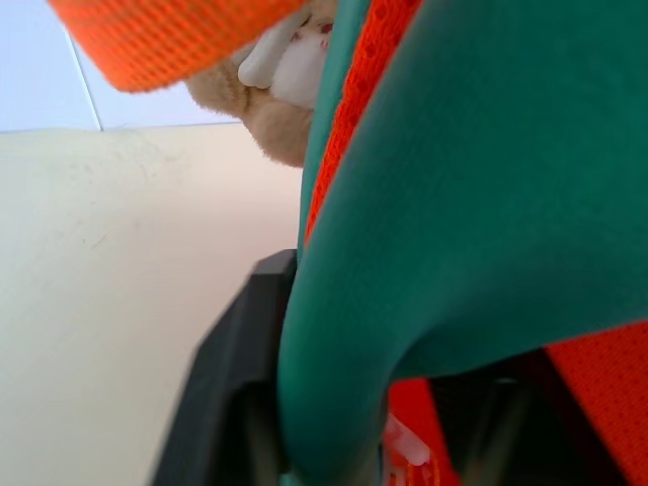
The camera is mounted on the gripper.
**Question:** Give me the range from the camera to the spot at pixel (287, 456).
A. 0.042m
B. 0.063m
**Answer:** B

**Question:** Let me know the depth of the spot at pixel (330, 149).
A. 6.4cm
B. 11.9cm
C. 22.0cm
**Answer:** A

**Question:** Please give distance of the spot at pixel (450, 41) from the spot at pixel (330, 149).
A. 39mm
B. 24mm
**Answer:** B

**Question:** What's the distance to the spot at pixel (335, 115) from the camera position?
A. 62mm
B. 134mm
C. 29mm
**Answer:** A

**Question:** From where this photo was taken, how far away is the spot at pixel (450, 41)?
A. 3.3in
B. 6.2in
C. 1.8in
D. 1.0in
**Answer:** C

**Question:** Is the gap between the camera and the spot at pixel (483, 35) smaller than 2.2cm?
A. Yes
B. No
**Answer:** B

